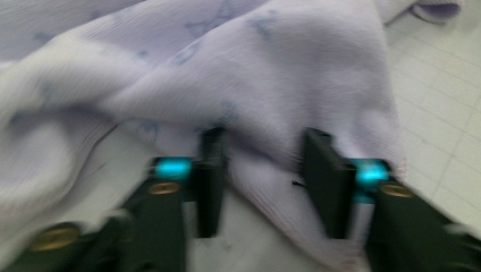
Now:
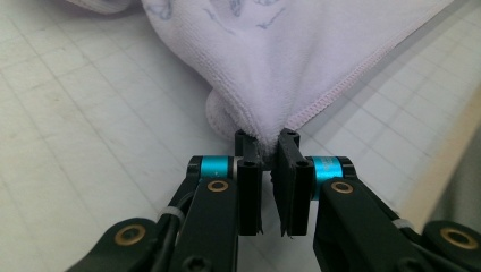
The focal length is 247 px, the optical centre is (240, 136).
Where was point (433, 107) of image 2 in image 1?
out of view
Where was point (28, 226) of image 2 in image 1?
out of view
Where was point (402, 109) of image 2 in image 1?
out of view
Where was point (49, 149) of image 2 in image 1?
out of view
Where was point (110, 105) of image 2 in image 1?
out of view
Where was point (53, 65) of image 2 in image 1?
out of view
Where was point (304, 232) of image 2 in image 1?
on the gripper
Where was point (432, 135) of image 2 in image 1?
out of view
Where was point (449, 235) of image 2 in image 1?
on the gripper
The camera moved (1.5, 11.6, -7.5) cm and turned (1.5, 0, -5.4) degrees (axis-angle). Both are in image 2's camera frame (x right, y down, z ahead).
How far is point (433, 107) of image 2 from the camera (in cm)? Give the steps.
Match in image 1: out of view, so can't triangulate
Estimated depth ≈ 15.0 cm
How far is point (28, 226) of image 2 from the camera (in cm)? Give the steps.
Match in image 1: out of view, so can't triangulate
Estimated depth ≈ 9.5 cm
